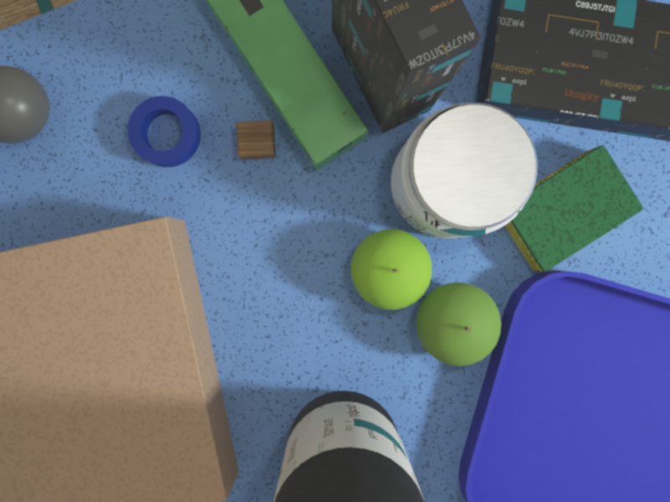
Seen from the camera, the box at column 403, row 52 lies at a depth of 35.2 cm.
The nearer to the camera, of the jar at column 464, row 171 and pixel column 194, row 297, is the jar at column 464, row 171.
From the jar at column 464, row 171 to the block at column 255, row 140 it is 16.6 cm.
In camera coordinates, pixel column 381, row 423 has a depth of 45.6 cm.
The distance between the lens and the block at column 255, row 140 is 50.8 cm.
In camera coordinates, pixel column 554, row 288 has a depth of 53.0 cm.
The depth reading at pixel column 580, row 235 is 50.4 cm.
